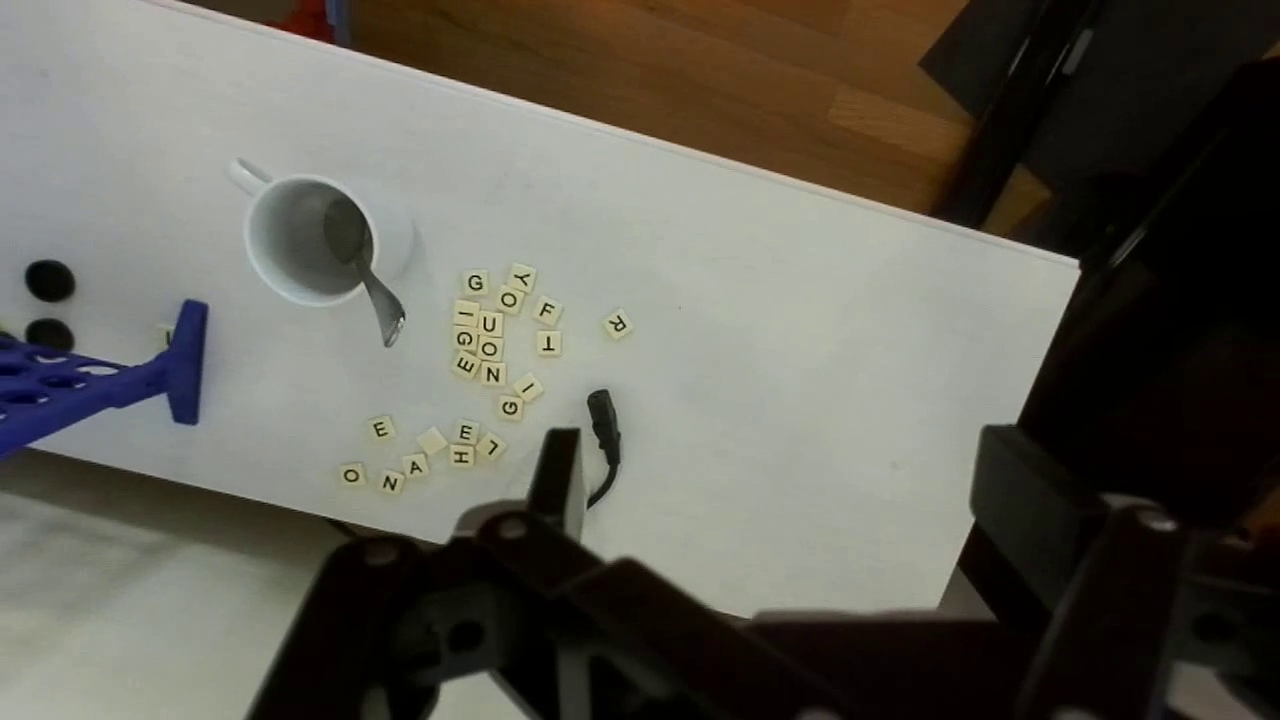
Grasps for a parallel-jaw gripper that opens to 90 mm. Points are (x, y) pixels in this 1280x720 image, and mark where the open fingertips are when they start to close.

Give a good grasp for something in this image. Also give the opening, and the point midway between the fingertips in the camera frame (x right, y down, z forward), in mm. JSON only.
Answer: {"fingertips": [[585, 439], [633, 434]], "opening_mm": 39, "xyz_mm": [-28, 58, 592]}

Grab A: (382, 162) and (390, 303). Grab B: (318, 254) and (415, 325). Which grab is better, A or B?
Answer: B

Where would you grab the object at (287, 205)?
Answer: [[304, 312], [388, 211]]

